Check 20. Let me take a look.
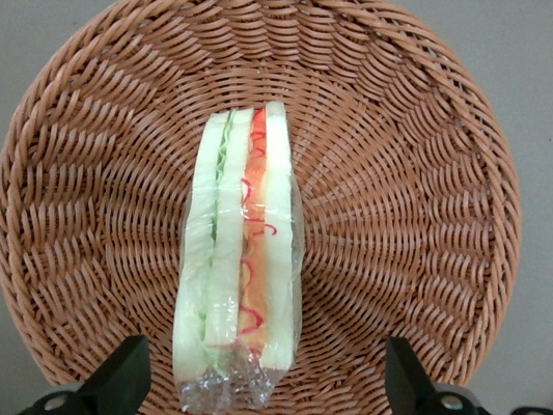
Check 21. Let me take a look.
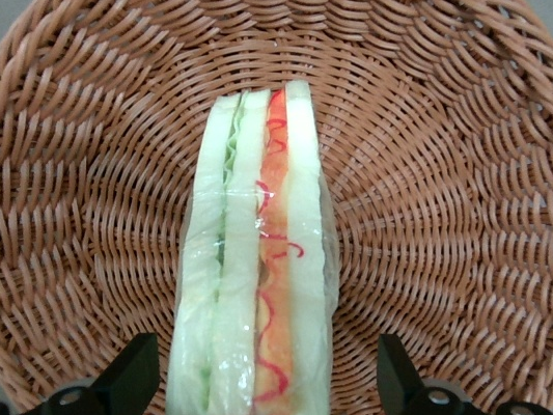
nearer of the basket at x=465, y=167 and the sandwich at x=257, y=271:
the sandwich
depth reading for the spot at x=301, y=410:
114 millimeters
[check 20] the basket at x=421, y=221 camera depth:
261 millimeters
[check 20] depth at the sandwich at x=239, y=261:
173 millimeters
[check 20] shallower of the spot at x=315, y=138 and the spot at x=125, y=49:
the spot at x=125, y=49
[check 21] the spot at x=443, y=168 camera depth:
205 millimeters
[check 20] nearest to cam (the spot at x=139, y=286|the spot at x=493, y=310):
the spot at x=493, y=310
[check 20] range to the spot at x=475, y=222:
228 millimeters
